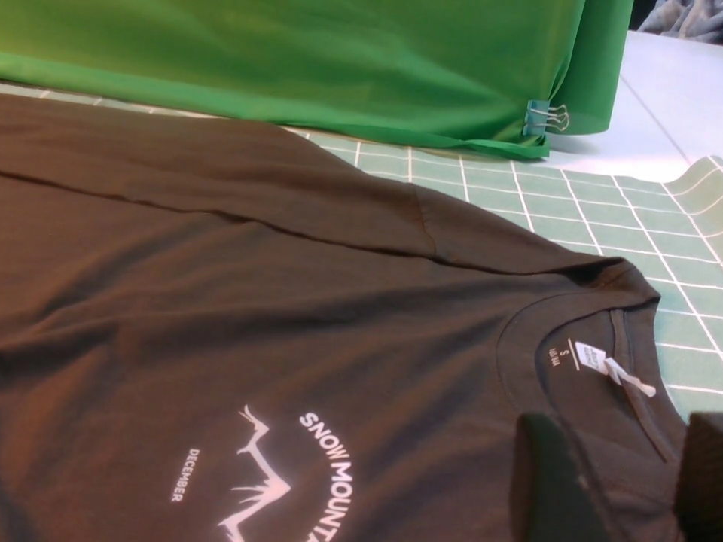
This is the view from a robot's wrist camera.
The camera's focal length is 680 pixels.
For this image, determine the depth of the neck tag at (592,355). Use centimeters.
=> 40.6 cm
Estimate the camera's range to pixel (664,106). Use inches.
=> 31.0 in
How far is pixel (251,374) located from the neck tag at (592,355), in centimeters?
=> 20.2 cm
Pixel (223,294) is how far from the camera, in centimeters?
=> 41.0 cm
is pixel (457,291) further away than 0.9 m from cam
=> No
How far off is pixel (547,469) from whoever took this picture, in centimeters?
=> 9.2 cm
